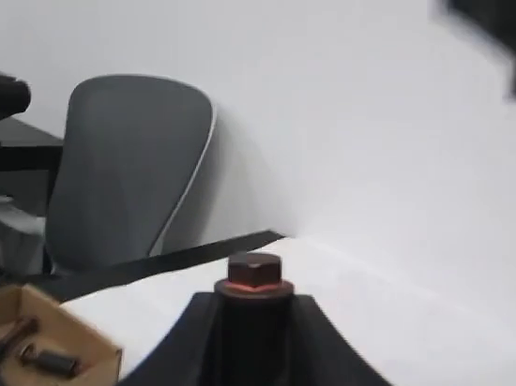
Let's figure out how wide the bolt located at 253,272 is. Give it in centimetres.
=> 1.3 centimetres
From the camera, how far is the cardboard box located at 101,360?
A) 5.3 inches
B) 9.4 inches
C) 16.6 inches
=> C)
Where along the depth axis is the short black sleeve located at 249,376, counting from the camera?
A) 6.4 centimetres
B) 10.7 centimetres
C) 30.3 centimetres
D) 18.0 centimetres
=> B)
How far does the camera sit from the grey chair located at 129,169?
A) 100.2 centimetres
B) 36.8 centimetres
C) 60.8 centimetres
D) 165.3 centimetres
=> A)
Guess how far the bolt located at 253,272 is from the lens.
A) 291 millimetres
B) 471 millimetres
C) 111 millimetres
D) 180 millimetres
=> C)
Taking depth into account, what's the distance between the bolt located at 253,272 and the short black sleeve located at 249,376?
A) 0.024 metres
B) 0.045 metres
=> A)
